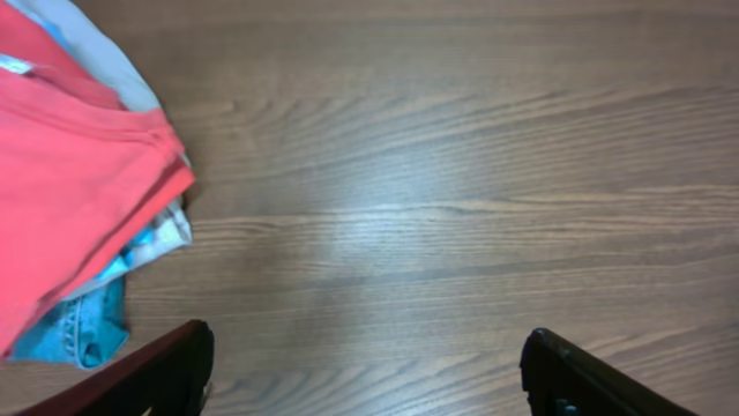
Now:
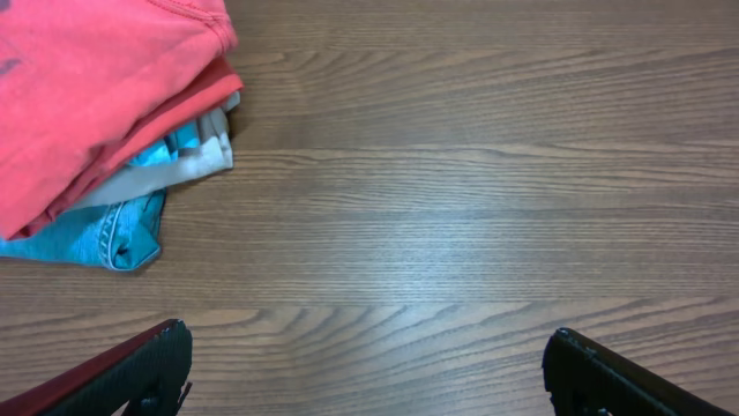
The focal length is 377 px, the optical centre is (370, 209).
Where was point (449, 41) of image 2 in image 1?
[410, 83]
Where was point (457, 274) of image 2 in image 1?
[417, 332]
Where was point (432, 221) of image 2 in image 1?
[393, 283]
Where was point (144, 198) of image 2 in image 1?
[103, 288]
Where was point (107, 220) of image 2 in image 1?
[68, 319]
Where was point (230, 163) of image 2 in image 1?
[188, 238]
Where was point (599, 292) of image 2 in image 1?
hidden
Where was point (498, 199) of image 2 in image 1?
[455, 258]
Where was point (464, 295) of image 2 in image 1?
[423, 351]
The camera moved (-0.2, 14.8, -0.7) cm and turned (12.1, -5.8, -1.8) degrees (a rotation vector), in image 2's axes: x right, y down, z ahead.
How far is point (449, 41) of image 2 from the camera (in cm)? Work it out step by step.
In image 1: (410, 83)
Lens distortion: small
Corrected for the turn = (410, 83) rotated by (-12.1, 5.8, 1.8) degrees = (449, 167)
Parallax in y = 167 - 41 = 126 px
Pixels from centre = 167 - 209 = -42 px
Depth = (focal length * move down - pixels from centre * move ahead) / parallax = (377 * 14.8 - (-42) * (-0.7)) / 126 = (5579.6 - 29.4) / 126 = 5550.2 / 126 = 44.0 cm
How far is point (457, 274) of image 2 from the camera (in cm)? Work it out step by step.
In image 1: (417, 332)
Lens distortion: small
Corrected for the turn = (417, 332) rotated by (-12.1, 5.8, 1.8) degrees = (458, 434)
Parallax in y = 434 - 274 = 160 px
Pixels from centre = 434 - 209 = 225 px
Depth = (focal length * move down - pixels from centre * move ahead) / parallax = (377 * 14.8 - 225 * (-0.7)) / 160 = (5579.6 - (-157.5)) / 160 = 5737.1 / 160 = 35.9 cm
